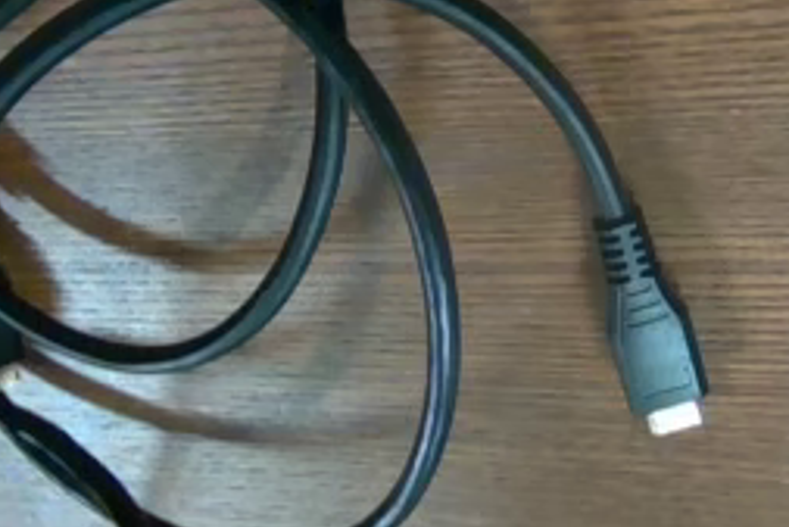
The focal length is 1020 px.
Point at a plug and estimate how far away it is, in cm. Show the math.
Pixel: (647, 347)
Opposite edges: (608, 337), (686, 315)
Span in the image = sqrt((686 - 608)^2 + (337 - 315)^2) = 81 px
True span ≈ 1.4 cm
Depth = focal length * true span / span in the image = 1020 * 1.4 / 81 = 17.6 cm
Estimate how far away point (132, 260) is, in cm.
21.5
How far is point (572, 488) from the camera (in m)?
0.22
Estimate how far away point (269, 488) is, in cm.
24.0
